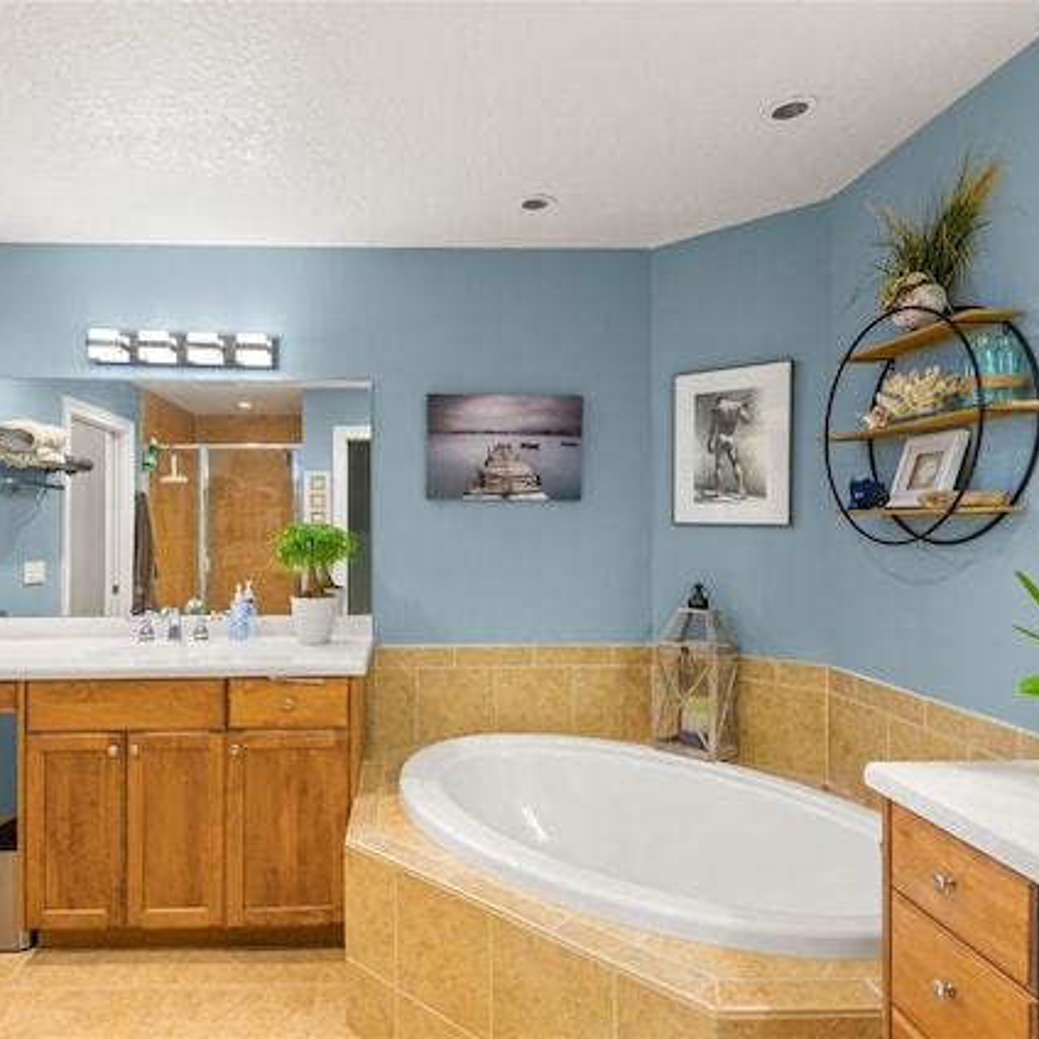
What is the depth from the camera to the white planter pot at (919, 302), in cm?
186.0
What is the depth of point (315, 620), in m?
2.633
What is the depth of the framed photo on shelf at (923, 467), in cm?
193.7
